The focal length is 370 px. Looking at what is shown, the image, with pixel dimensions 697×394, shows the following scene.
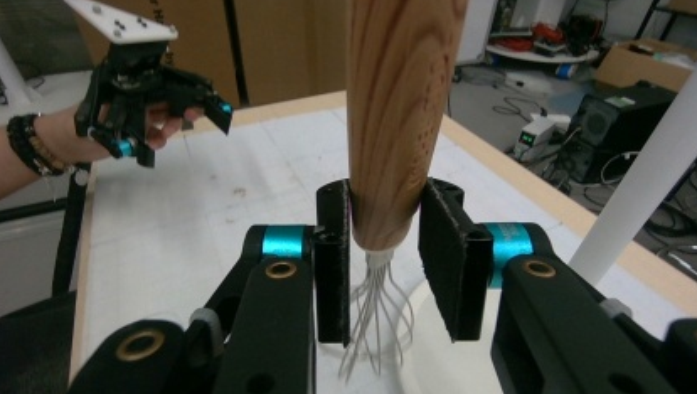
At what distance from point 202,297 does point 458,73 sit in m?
2.660

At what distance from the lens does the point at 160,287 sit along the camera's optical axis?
1.160 feet

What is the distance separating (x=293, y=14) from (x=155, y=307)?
1.820 meters

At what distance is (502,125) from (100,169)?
195.7 cm

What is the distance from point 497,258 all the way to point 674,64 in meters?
2.772

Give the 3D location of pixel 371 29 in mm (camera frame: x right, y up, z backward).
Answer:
(4, 32, -69)

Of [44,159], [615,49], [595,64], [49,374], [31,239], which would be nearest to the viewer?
[49,374]

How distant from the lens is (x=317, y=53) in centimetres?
200.7

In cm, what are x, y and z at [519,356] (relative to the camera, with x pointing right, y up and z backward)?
(3.1, -2.9, -6.6)

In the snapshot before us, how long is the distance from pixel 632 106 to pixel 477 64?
5.036ft

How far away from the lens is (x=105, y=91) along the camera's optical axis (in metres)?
0.360

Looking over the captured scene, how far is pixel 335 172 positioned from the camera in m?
0.510

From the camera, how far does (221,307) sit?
0.218 feet

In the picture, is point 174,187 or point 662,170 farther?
point 174,187

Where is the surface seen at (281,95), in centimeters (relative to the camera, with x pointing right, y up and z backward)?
(-37.5, 57.5, -206.4)

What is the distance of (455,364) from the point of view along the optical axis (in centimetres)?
28.2

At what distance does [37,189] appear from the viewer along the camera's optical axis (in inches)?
59.85

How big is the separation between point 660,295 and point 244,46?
1.899 metres

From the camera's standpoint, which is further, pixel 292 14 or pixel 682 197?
pixel 292 14

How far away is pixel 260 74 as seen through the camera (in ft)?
6.388

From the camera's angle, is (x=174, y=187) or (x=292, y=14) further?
(x=292, y=14)

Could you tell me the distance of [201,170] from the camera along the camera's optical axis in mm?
510

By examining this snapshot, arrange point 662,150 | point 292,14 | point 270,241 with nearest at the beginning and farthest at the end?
point 270,241 < point 662,150 < point 292,14
